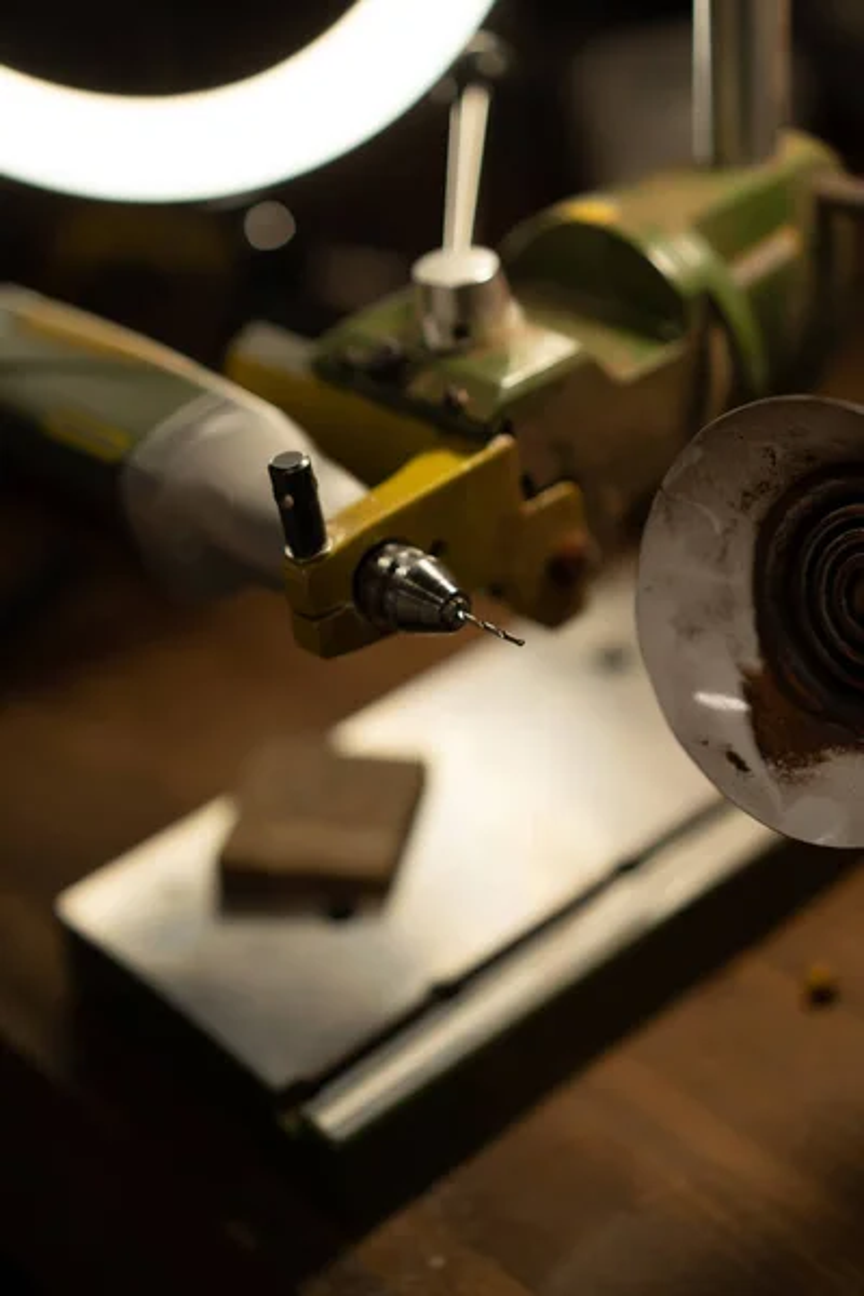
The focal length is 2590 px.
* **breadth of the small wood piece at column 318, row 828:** 4 centimetres
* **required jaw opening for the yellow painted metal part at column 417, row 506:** 5 centimetres
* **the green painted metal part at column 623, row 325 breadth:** 6 centimetres
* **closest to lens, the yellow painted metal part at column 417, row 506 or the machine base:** The yellow painted metal part
